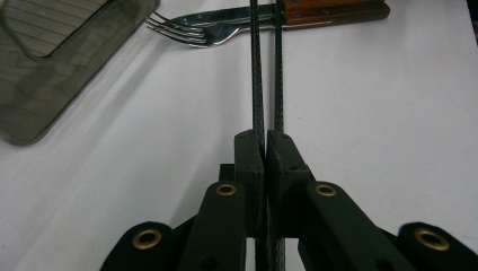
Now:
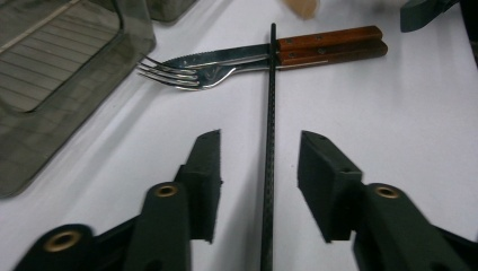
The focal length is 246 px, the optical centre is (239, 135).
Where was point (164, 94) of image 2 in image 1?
[172, 50]
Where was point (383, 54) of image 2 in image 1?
[385, 17]
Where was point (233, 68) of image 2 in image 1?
[239, 26]
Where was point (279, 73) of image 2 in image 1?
[284, 33]
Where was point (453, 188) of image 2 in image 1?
[447, 139]
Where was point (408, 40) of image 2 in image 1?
[411, 3]
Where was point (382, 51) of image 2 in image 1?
[385, 13]
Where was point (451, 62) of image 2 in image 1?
[451, 26]
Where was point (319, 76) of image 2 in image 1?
[324, 36]
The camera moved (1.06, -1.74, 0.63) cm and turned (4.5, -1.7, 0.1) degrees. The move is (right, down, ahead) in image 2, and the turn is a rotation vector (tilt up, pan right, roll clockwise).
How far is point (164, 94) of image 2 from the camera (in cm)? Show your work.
Match in image 1: (172, 50)
Lens distortion: small
Corrected for the turn = (172, 50) rotated by (-4.5, 1.7, -0.1) degrees = (181, 72)
Disparity in y = 72 − 94 = -22 px
Pixels from centre = 72 − 135 = -63 px
Depth = (focal length × move down − pixels from centre × move ahead) ÷ disparity = (246 × (-1.74) − (-63) × 0.63) ÷ (-22) = (-428.04 − (-39.69)) ÷ (-22) = -388.35 ÷ (-22) = 17.7 cm
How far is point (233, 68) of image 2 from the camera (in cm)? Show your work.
Match in image 1: (239, 26)
Lens distortion: small
Corrected for the turn = (239, 26) rotated by (-4.5, 1.7, -0.1) degrees = (246, 48)
Disparity in y = 48 − 68 = -20 px
Pixels from centre = 48 − 135 = -87 px
Depth = (focal length × move down − pixels from centre × move ahead) ÷ disparity = (246 × (-1.74) − (-87) × 0.63) ÷ (-20) = (-428.04 − (-54.81)) ÷ (-20) = -373.23 ÷ (-20) = 18.7 cm
